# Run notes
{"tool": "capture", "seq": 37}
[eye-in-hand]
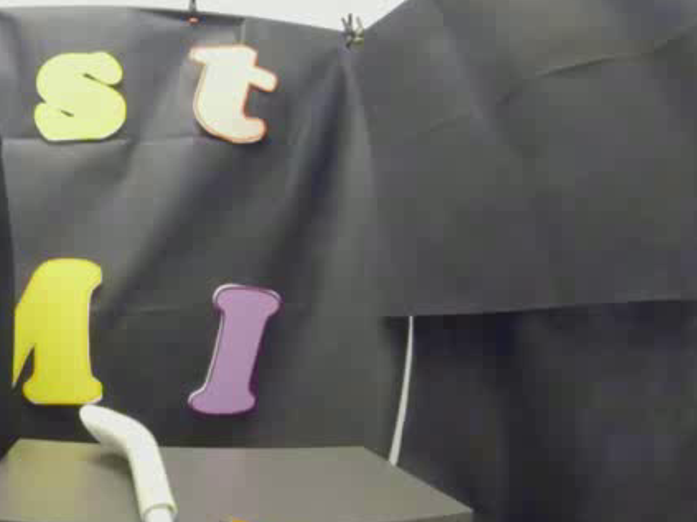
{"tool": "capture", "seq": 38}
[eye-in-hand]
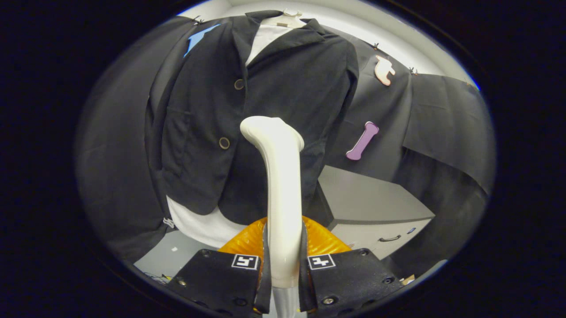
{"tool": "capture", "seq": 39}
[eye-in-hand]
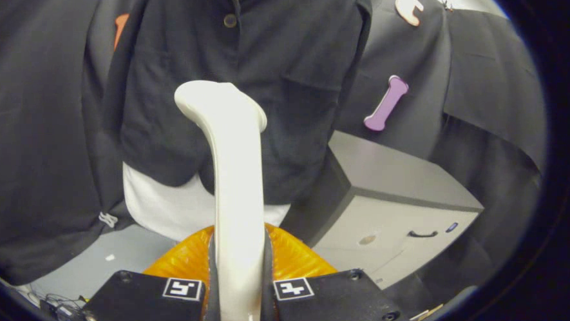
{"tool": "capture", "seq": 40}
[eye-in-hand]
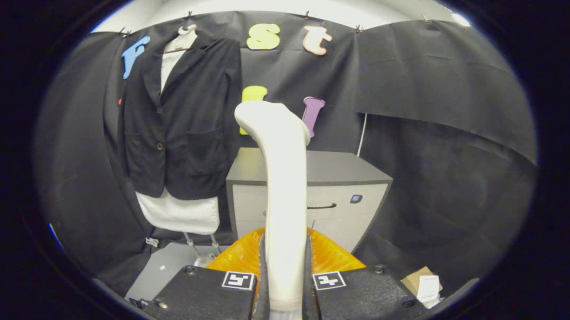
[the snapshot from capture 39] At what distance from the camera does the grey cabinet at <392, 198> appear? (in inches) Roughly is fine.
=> 11 inches
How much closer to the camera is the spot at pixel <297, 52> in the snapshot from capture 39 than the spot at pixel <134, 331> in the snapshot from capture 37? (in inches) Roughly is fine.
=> 29 inches
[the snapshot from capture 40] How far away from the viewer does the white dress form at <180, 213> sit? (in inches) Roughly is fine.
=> 19 inches
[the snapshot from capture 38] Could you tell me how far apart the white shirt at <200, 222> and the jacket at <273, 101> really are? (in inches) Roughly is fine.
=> 14 inches
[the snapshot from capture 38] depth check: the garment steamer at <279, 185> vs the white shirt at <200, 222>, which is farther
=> the white shirt
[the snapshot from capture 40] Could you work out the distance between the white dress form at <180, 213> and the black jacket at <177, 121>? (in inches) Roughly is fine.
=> 14 inches
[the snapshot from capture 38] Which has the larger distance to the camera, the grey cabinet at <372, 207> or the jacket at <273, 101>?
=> the grey cabinet
